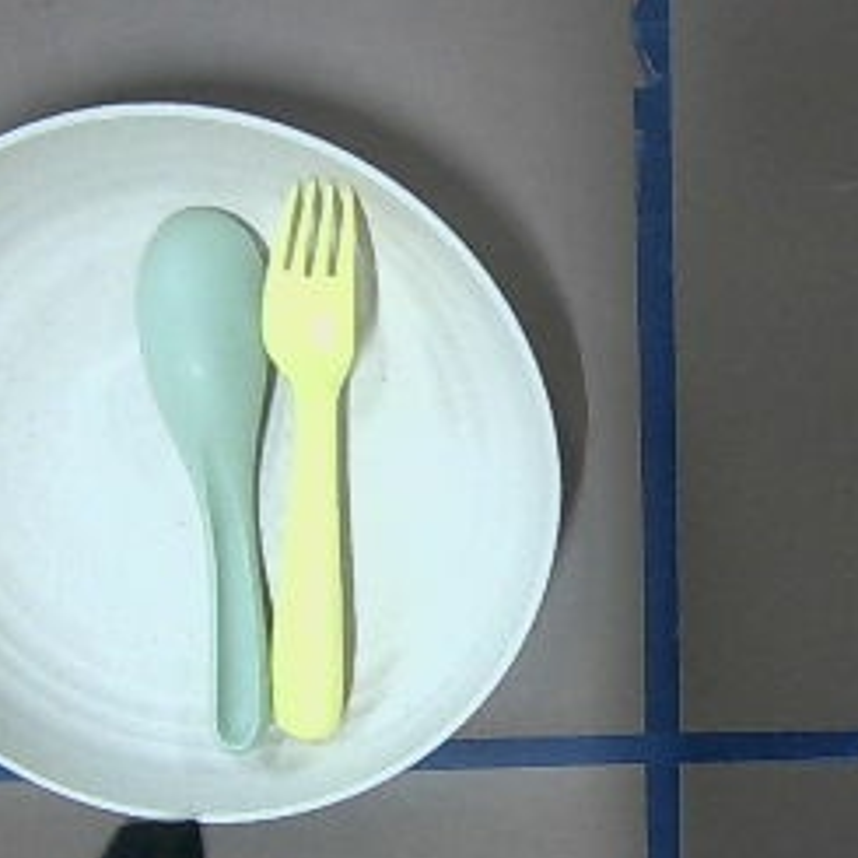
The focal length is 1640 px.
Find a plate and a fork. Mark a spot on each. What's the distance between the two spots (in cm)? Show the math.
Plate: at (1, 492), depth ≈ 45.8 cm
Fork: at (313, 257), depth ≈ 42.6 cm
Offset across the image ≈ 11.1 cm
Depth offset = 45.8 - 42.6 = 3.2 cm
Total distance = √(offset across the image² + depth offset²) = √(11.1² + 3.2²) = 11.6 cm
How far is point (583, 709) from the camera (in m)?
0.481
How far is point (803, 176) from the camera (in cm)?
43.3
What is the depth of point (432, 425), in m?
0.453
